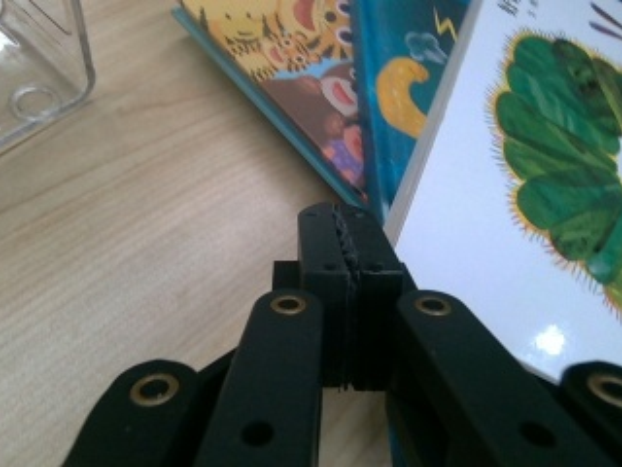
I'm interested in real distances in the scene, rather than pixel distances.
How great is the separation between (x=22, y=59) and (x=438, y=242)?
15.3 centimetres

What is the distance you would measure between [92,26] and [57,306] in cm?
11.0

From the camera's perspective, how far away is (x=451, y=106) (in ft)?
0.459

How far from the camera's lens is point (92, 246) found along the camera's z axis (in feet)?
0.413

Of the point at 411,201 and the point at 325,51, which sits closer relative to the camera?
the point at 411,201

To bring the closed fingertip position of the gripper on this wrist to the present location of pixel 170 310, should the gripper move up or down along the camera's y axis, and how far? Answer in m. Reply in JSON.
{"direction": "down", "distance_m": 0.021}

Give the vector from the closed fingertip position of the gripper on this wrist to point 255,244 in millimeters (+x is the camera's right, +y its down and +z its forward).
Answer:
(-23, 2, 29)

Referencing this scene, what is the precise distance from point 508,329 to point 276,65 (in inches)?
4.35

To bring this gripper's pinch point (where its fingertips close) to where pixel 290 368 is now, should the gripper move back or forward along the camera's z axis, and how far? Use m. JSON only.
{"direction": "back", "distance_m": 0.054}

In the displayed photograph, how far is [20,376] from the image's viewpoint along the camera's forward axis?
10.8 cm

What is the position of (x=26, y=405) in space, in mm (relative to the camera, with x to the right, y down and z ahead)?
(-74, 45, 106)

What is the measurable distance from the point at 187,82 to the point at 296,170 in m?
0.054

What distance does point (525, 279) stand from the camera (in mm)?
109

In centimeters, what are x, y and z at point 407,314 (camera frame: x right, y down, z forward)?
(1.6, 1.4, 7.2)

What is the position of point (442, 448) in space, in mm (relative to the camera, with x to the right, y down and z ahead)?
(20, 33, 65)

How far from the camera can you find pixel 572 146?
14.1 cm

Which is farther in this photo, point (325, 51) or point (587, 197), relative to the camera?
point (325, 51)

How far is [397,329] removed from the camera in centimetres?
7.4

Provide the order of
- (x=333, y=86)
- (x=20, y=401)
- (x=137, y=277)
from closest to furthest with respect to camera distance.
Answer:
(x=20, y=401)
(x=137, y=277)
(x=333, y=86)

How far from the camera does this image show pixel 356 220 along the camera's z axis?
0.100m

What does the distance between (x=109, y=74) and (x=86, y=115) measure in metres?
0.020

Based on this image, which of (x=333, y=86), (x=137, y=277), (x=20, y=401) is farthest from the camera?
(x=333, y=86)

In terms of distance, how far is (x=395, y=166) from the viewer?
0.134m

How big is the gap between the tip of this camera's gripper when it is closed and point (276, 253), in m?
0.035

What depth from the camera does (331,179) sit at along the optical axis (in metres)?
0.142

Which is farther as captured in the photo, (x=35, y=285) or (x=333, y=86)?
(x=333, y=86)

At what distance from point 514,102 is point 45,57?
0.166 m
